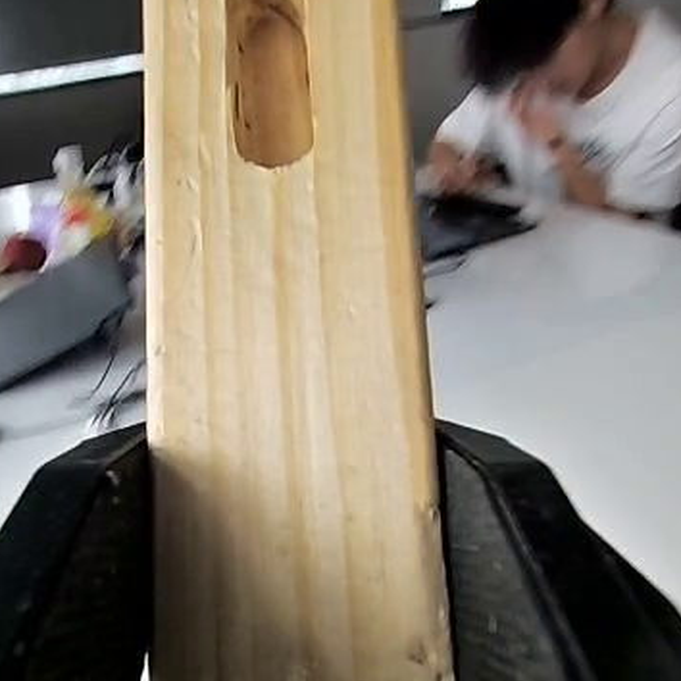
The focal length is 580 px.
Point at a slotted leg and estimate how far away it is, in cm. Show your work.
Position in the image: (289, 378)
Edge pixels: (149, 359), (426, 356)
Size in pixels = sqrt((426 - 149)^2 + (359 - 356)^2) = 277 px
Physical size: about 4.1 cm
Distance = focal length * physical size / size in pixels = 580 * 4.1 / 277 = 8.6 cm
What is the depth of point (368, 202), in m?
0.088
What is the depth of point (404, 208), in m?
0.088
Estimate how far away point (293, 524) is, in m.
0.081
